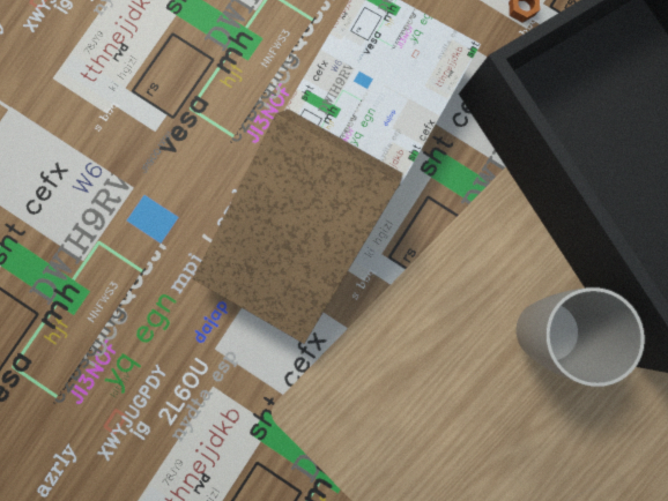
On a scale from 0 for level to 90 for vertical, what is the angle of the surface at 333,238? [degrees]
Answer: 24
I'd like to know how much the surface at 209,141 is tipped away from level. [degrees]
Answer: 0
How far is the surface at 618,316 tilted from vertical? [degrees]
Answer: 3
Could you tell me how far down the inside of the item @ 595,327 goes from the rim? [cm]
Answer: 7
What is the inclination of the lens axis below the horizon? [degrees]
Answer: 84
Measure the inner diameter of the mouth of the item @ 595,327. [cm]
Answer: 5
